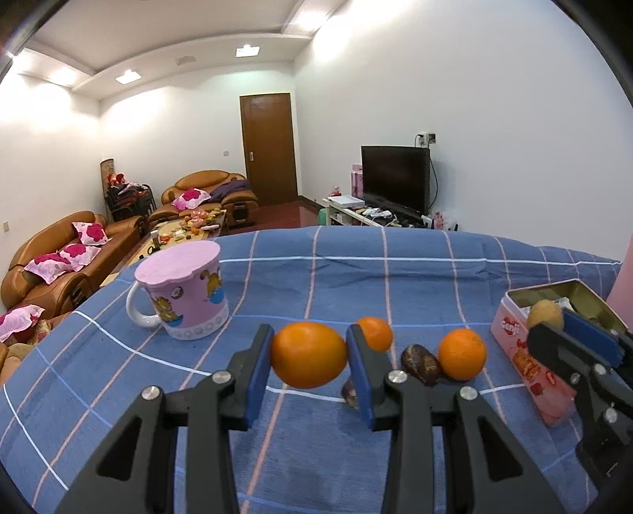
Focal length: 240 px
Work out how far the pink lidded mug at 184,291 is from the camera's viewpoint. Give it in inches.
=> Looks like 8.3 inches.
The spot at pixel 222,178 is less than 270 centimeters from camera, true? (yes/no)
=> no
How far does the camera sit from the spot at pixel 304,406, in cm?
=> It's about 16.4 centimeters away.
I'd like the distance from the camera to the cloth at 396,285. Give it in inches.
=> 10.9 inches or so.
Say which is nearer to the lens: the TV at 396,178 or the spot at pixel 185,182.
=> Pretty sure it's the TV at 396,178.
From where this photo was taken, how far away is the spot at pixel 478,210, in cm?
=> 114.2 centimeters, roughly.
